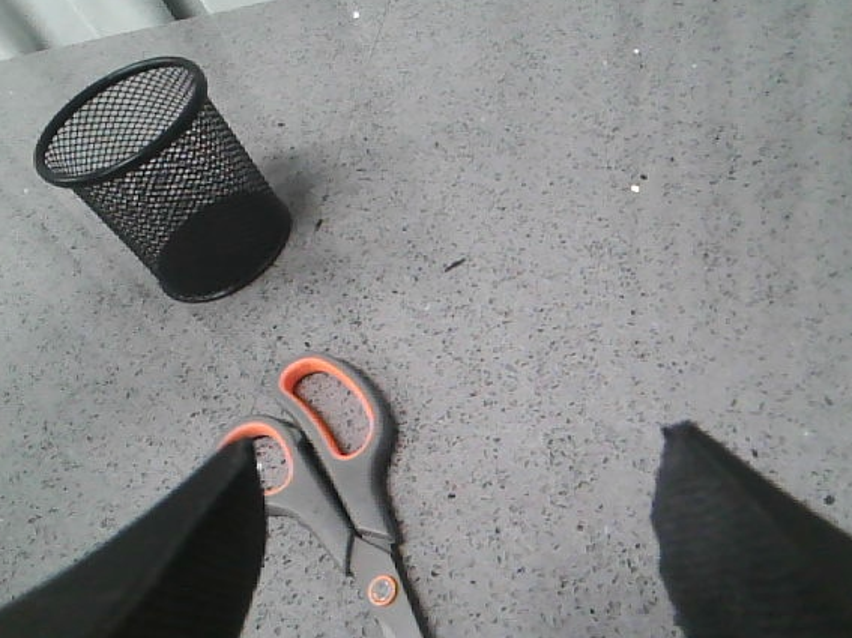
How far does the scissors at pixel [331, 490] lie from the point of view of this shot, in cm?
29.7cm
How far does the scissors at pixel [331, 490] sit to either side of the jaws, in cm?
left 5.1cm
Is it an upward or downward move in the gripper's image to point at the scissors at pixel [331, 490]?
down
